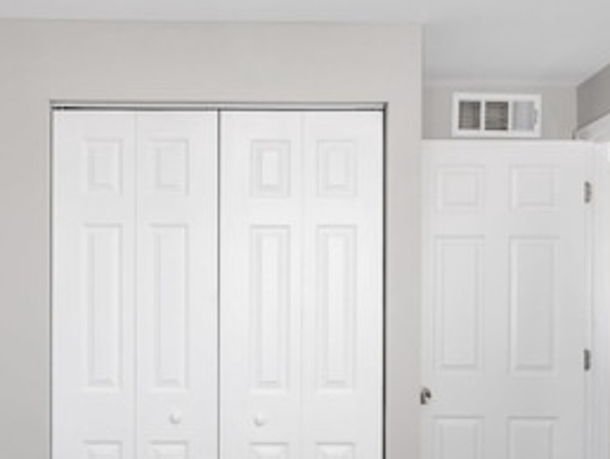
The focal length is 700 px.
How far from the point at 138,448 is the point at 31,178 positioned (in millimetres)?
1111

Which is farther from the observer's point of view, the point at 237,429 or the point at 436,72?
the point at 436,72

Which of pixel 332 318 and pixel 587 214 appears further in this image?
pixel 587 214

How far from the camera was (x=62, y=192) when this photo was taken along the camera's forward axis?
2.64 metres

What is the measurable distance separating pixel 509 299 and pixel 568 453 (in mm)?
751

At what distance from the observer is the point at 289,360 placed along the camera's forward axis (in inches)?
106

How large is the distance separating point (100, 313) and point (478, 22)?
184 cm

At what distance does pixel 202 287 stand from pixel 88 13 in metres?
1.10

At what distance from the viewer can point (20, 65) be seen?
2.64 m

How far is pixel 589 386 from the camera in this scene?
3.33 meters

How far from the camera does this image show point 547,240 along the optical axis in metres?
3.39

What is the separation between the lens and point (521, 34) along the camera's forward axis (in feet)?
10.0

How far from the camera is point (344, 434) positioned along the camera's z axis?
267 centimetres

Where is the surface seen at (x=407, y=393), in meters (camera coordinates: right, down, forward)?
(0.38, 0.64, 2.68)

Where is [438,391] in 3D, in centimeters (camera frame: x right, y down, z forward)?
(60, 76, 328)

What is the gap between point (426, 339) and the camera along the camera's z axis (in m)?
3.31

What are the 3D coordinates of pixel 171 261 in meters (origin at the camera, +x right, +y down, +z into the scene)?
(-0.52, 0.13, 2.66)

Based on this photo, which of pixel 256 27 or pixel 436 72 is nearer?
pixel 256 27

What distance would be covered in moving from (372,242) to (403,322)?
33cm

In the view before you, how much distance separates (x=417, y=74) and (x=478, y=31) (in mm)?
369

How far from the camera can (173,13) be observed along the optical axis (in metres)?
2.67
